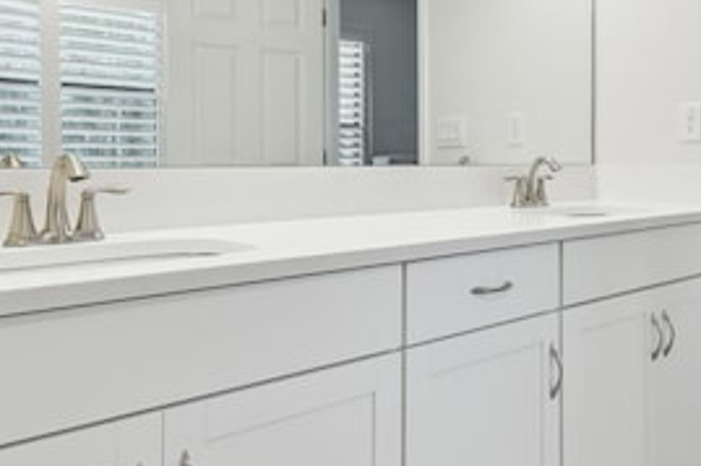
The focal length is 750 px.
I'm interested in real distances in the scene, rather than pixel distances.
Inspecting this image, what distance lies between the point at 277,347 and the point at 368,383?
18cm

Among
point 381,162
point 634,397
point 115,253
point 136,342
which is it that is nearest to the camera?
point 136,342

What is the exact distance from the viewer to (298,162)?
6.08ft

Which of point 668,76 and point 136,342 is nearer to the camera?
point 136,342

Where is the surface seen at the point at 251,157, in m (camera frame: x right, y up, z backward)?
(-0.21, 0.18, -1.77)

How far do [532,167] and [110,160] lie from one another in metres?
1.19

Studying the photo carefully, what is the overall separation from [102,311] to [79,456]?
0.17m

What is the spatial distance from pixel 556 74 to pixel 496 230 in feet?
3.63

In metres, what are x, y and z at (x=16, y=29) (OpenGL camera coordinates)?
(-0.59, 0.38, -1.48)

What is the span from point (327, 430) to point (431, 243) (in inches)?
13.5

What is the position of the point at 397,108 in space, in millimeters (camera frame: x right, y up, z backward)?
(137, 344, -2040)

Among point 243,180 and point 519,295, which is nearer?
point 519,295

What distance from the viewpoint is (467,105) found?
2183mm

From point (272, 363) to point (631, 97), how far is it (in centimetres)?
165

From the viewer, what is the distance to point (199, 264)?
1.09 m

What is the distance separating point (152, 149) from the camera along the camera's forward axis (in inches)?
63.6

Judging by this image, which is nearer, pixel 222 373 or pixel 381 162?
pixel 222 373

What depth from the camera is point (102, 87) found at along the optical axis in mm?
1552

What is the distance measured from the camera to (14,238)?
54.3 inches

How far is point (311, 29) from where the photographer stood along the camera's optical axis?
1.88 m

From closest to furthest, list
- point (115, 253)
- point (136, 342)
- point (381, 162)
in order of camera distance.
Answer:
1. point (136, 342)
2. point (115, 253)
3. point (381, 162)

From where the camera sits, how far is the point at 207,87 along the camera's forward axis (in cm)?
170

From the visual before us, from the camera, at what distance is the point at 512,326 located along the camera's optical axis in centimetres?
144
